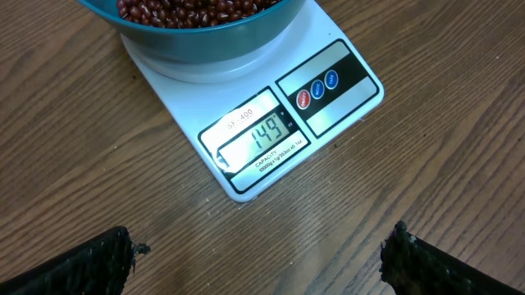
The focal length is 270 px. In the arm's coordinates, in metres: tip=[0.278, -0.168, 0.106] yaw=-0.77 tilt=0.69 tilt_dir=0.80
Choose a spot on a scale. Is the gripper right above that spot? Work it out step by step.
Scale: pixel (184, 97)
Where the gripper would land: (260, 226)
Gap right in the image ≈ -0.059 m
Gap up in the image ≈ 0.096 m
Image right, in the arm's axes = (cos(yaw), sin(yaw)) = (cos(-0.77), sin(-0.77)) = (0.718, -0.696)
Image up, in the arm's axes = (-sin(yaw), cos(yaw)) = (0.696, 0.718)
Move = gap right × image right + gap up × image up = -0.059 × (0.718, -0.696) + 0.096 × (0.696, 0.718) = (0.024, 0.110) m
Goal = tip + move = (0.278, -0.168) + (0.024, 0.110) = (0.302, -0.058) m
Distance to move = √(0.024² + 0.110²) = 0.113 m
Lined up (within 0.02 m)? 0.113 ≥ 0.02, so no
